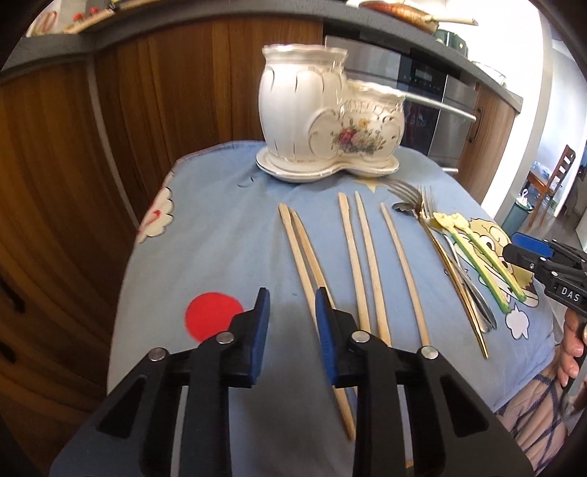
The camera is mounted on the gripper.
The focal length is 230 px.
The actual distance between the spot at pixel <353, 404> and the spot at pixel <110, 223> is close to 20 in.
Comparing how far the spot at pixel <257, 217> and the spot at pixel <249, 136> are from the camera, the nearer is the spot at pixel <257, 217>.
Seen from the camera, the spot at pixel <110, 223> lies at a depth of 14 in.
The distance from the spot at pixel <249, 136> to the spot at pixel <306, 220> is 13 in.
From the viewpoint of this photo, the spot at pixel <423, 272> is 6 in away.
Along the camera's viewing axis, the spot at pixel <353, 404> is 4 in out.
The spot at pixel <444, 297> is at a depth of 6 in.
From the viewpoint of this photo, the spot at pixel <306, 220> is 8 in away.
